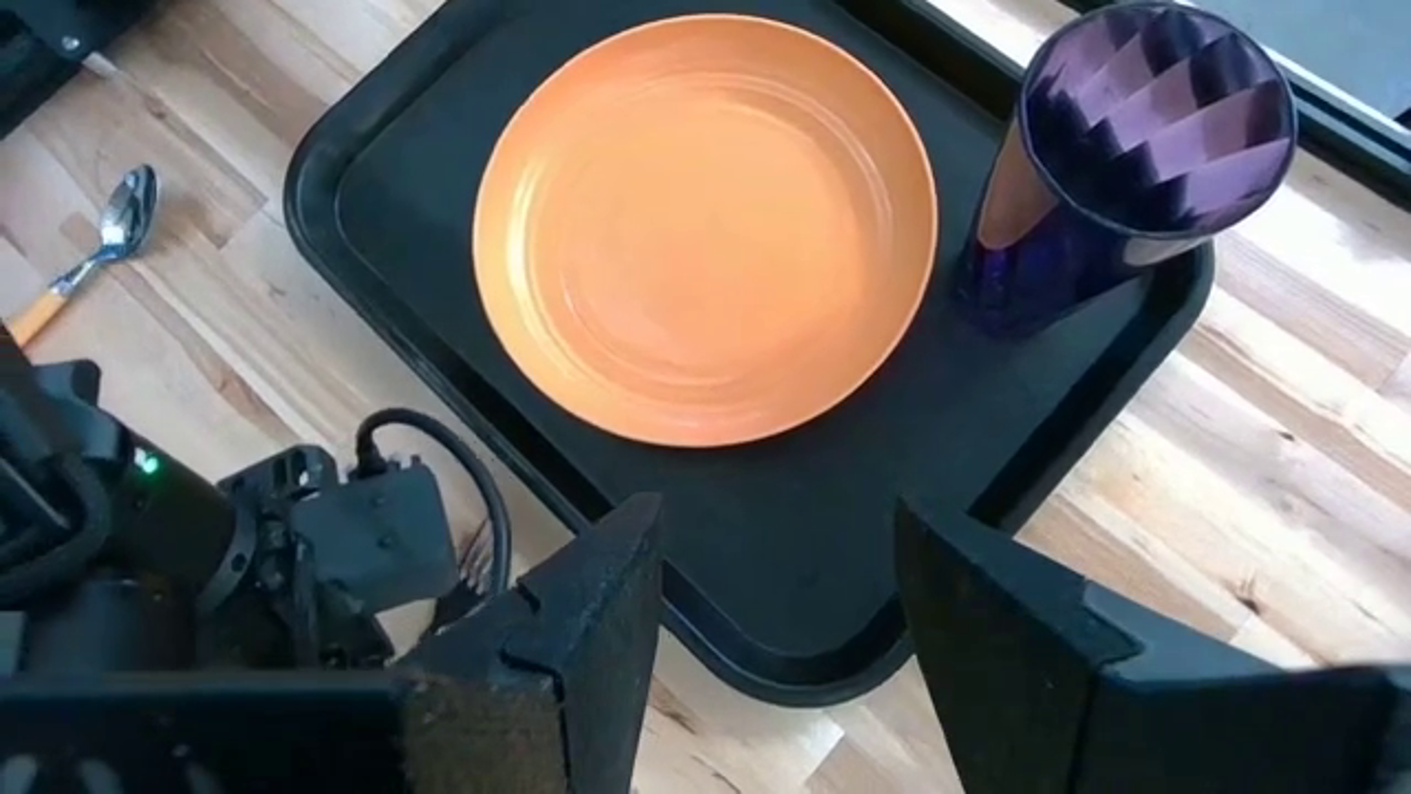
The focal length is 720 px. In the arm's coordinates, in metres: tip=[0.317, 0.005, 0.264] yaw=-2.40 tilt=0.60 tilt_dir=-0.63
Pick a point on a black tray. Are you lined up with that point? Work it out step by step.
Black tray: pixel (1103, 409)
Spot straight below the gripper: (807, 554)
Offset right in the image: about 0.152 m
Offset up in the image: about 0.072 m
Image right, in the arm's axes = (cos(yaw), sin(yaw)) = (cos(-2.40), sin(-2.40)) = (-0.737, -0.675)
Image up, in the arm's axes = (-sin(yaw), cos(yaw)) = (0.675, -0.737)
Move = offset right * image right + offset up * image up = 0.152 * (-0.737, -0.675) + 0.072 * (0.675, -0.737) = (-0.063, -0.156) m
New position = tip + move = (0.317, 0.005) + (-0.063, -0.156) = (0.254, -0.151) m
Length of the move = sqrt((-0.063)^2 + (-0.156)^2) = 0.168 m
Lined up (within 0.02 m)? 0.168 >= 0.02, so no
